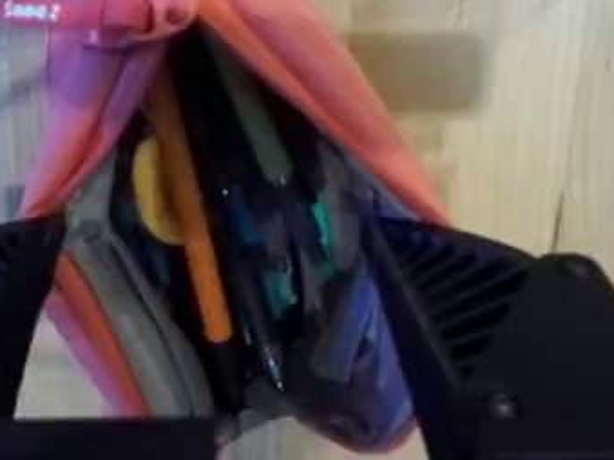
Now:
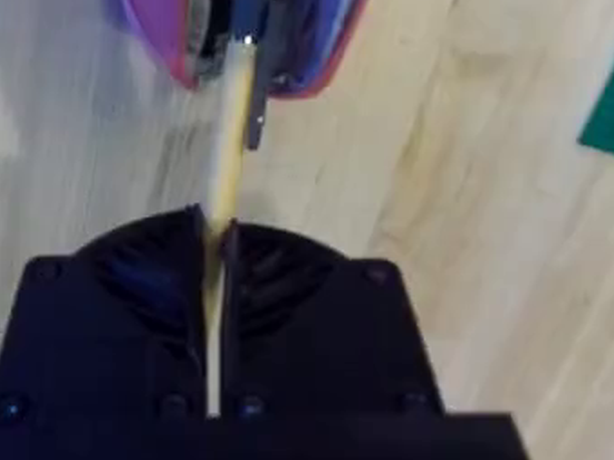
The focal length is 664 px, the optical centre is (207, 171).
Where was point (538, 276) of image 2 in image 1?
out of view
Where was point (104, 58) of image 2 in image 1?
hidden
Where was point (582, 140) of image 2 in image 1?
out of view
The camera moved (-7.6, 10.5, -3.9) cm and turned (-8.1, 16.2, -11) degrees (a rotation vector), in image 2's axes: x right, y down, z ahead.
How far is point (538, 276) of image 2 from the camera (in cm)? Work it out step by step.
Same point in image 1: out of view, so can't triangulate
Depth by eye ≈ 43.6 cm
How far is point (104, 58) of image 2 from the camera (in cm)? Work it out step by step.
Same point in image 1: hidden, so can't triangulate
Depth by eye ≈ 32.7 cm
